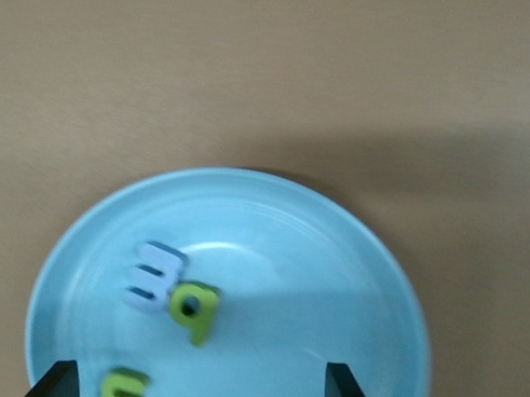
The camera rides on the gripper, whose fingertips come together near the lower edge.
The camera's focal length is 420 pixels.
In the pointing direction, the distance still to close between the jaws and the green letter located at (195, 313) is 5.7 centimeters.
The side of the gripper that the pale lavender letter located at (153, 277) is on is the left.
In the wrist camera view, aligning the jaws with the blue plate located at (311, 256) takes a move of 5.3 centimeters to the right and 4.3 centimeters up.
In the gripper's frame, the green letter located at (195, 313)'s up/down displacement from the approach line is 1.2 centimeters up.
